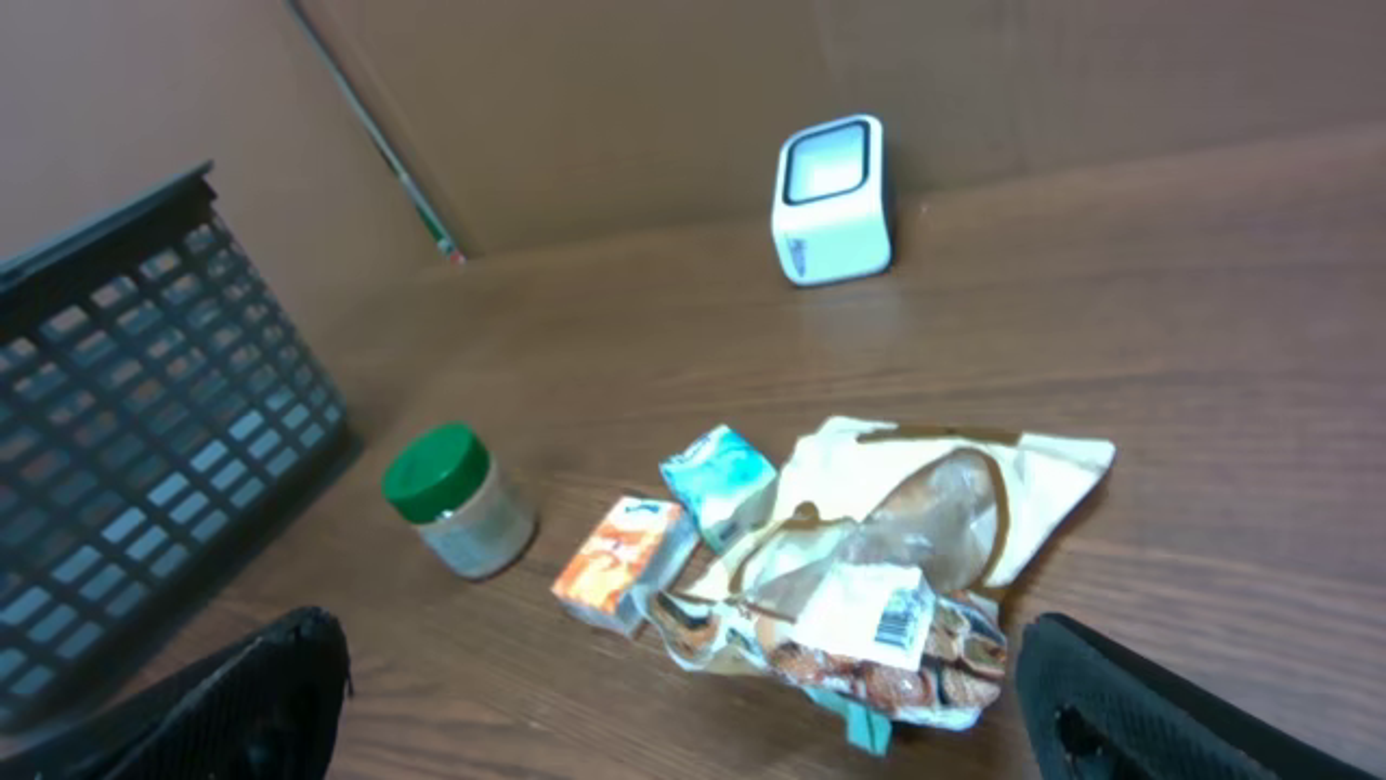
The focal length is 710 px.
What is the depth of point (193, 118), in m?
0.953
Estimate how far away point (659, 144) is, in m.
0.771
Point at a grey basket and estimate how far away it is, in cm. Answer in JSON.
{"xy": [176, 434], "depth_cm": 54.8}
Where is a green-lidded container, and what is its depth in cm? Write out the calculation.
Pixel: (445, 486)
Edge pixels: (412, 445), (511, 560)
Size in the image = √((511 − 412)² + (560 − 445)²) = 152 px
Actual size ≈ 9.8 cm
Distance = focal length × actual size / size in the image = 710 × 9.8 / 152 = 45.8 cm
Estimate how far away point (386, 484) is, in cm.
43.7
